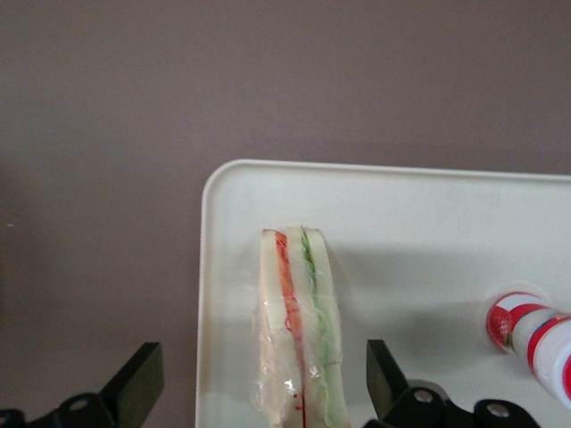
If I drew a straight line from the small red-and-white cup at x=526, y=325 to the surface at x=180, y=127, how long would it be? 29.5 cm
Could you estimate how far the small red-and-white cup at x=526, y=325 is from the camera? 23.4 cm
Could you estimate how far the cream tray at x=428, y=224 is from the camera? 27.3 cm
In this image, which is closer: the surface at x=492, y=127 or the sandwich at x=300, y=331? the sandwich at x=300, y=331
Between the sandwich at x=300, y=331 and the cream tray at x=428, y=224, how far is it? 14.1 cm
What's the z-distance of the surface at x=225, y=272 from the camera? 28.4 cm
